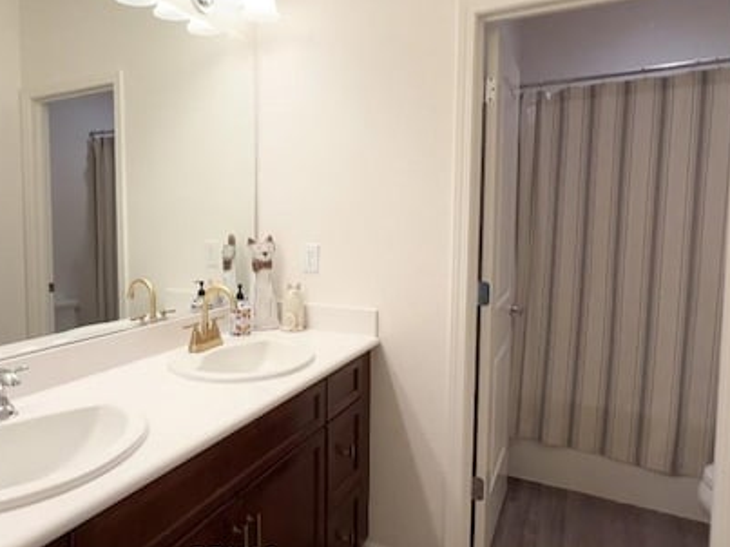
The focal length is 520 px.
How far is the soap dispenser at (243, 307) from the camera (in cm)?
192.7
